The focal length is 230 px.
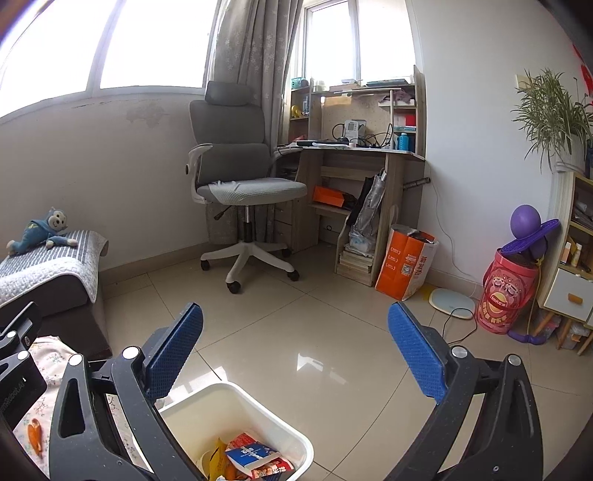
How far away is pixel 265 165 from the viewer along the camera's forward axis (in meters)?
1.336

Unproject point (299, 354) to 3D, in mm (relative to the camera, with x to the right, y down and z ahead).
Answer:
(8, 391, 729)

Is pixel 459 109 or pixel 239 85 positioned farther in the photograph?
pixel 239 85

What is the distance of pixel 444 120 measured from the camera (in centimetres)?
89.5

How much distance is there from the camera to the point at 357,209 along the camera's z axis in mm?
1146

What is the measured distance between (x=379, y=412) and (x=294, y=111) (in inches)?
74.04

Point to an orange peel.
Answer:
[35, 437]

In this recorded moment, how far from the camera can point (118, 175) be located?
0.910 meters

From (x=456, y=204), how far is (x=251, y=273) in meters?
1.182

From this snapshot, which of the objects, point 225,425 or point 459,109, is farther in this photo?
point 459,109

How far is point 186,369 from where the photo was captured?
23.75 inches

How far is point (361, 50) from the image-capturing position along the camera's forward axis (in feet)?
4.004

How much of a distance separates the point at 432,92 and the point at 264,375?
1.523m

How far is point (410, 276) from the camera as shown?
0.980 m

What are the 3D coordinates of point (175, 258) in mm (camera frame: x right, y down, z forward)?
(-761, 104, 1298)

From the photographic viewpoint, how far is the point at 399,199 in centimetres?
116.6

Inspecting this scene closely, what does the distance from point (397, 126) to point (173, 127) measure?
1.281 metres

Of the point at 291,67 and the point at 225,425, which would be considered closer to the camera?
the point at 225,425
